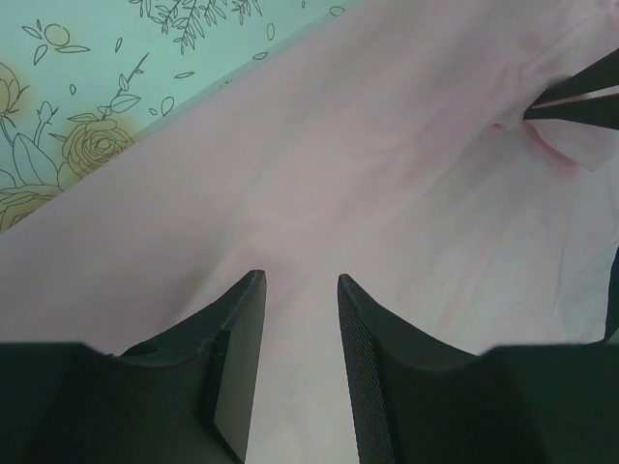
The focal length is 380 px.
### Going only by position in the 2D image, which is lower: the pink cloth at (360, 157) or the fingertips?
the fingertips

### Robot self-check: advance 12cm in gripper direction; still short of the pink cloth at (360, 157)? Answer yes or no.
no

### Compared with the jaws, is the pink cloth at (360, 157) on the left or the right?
right

